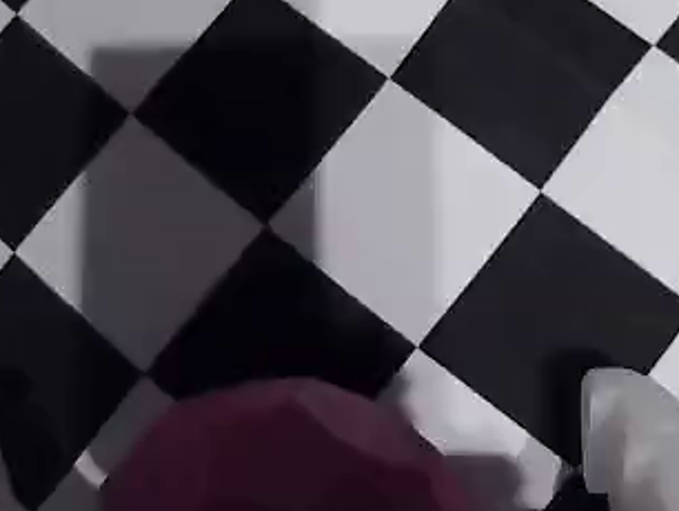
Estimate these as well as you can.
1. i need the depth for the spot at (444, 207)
~12.5 cm
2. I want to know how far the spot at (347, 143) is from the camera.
~12.8 cm
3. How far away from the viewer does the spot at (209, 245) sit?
~12.8 cm
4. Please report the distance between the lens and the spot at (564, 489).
~11.8 cm
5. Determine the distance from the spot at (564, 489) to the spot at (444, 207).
~3.1 cm
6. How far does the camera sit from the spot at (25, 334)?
~12.8 cm
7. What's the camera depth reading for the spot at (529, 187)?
~12.4 cm
